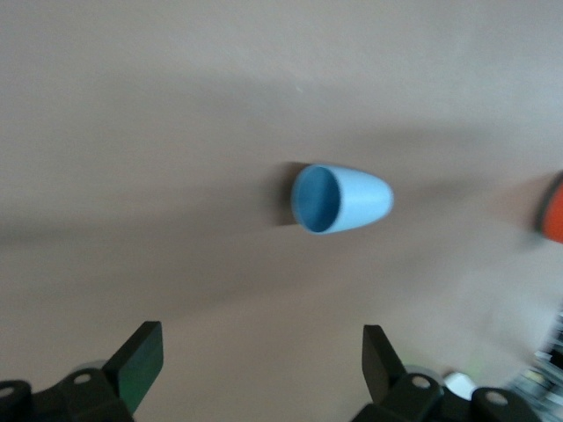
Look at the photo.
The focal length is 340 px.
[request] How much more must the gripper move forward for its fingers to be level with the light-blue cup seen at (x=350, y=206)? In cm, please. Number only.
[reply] 19.3
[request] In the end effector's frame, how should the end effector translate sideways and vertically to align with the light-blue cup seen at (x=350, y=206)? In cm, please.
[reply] right: 7.8, up: 5.4
